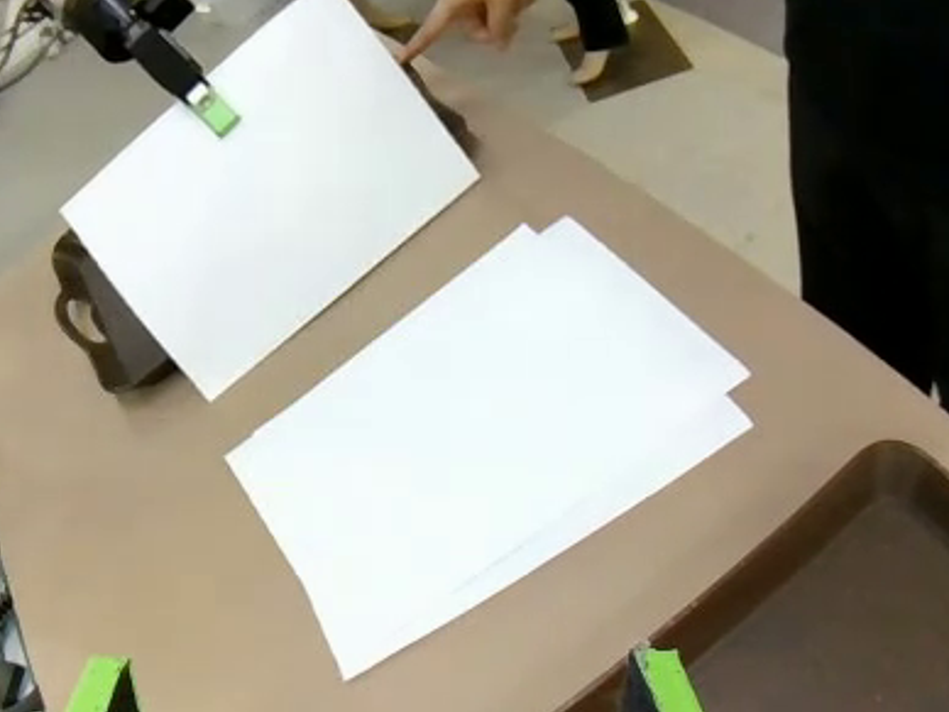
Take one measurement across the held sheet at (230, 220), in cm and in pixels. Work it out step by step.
True size ≈ 29.3 cm
Edge pixels: (130, 304), (404, 76)
Apparent size = √((404 − 130)² + (304 − 76)²) = 356 px
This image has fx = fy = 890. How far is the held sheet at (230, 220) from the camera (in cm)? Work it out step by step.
Distance from the camera = focal length × true size ÷ apparent size = 890 × 29.3 ÷ 356 = 73.2 cm
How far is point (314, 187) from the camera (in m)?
0.701
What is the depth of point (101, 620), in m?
0.633
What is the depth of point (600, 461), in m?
0.541
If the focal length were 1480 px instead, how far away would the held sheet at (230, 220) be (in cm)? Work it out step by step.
Distance from the camera = focal length × true size ÷ apparent size = 1480 × 29.3 ÷ 356 = 121.8 cm
